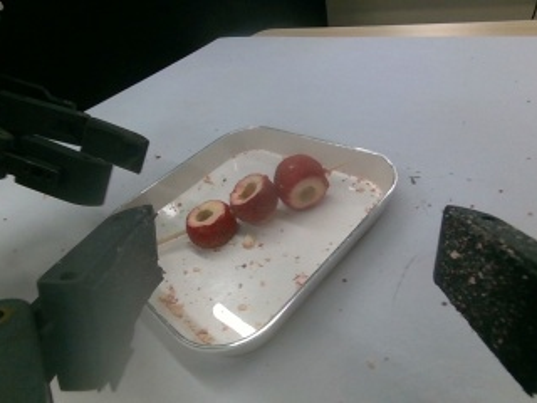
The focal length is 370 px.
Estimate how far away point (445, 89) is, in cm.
29.1
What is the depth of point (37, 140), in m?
0.178
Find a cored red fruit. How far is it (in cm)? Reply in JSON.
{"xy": [212, 224], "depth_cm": 20.5}
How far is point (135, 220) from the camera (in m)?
0.081
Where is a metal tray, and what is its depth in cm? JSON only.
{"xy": [230, 293], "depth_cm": 18.5}
